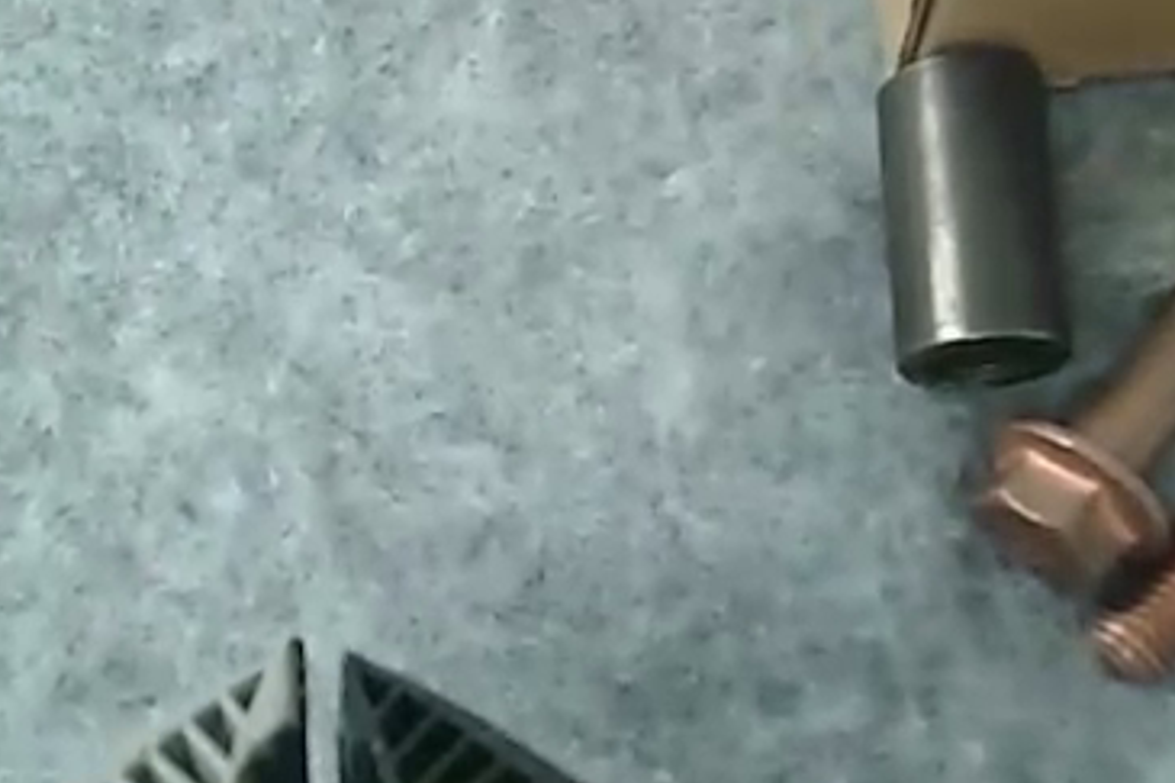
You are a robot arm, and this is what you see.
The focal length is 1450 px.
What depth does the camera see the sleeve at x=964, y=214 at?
6.1 inches.

